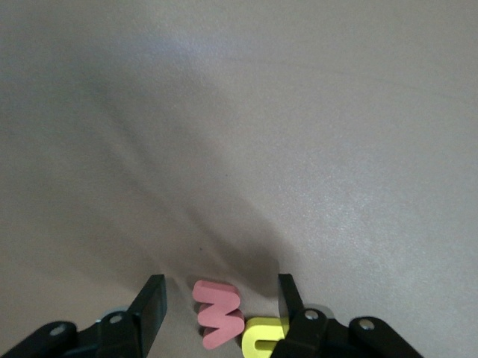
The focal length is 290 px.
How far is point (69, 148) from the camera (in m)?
0.153
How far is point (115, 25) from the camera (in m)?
0.148
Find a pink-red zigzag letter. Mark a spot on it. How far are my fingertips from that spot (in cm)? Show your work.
Where the fingertips would meet: pixel (221, 285), depth ≈ 16.4 cm
Pink-red zigzag letter: pixel (219, 315), depth ≈ 15.4 cm
Forward = object depth − fingertip depth = 15.4 − 16.4 = -1.0 cm
Right of the fingertips ≈ 0.0 cm
Down from the fingertips ≈ 1.3 cm
Total distance = √(forward² + right² + down²) = √((-1.0)² + 0.0² + 1.3²) = 1.6 cm
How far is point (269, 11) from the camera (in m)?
0.148
